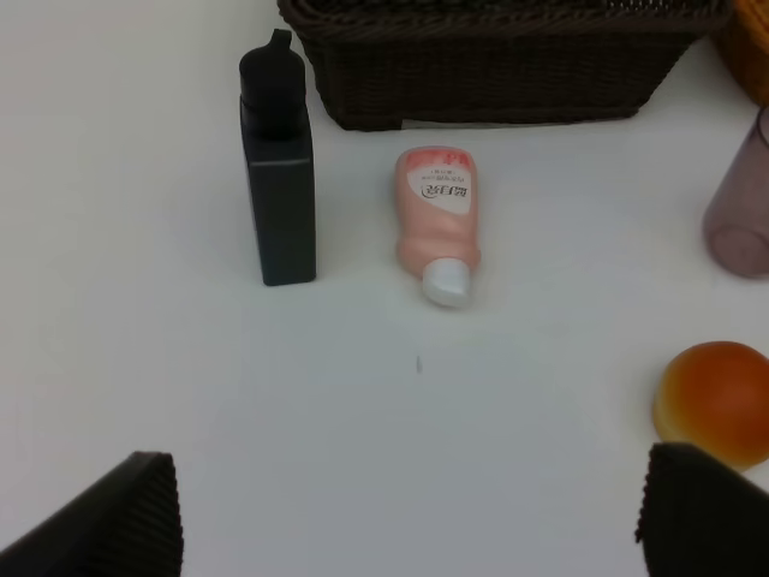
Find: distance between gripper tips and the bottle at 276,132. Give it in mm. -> 277 millimetres from the fingertips.
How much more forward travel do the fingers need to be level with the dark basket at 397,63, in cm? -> 39.3 centimetres from the fingertips.
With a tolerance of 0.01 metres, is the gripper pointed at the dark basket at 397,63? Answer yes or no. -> No.
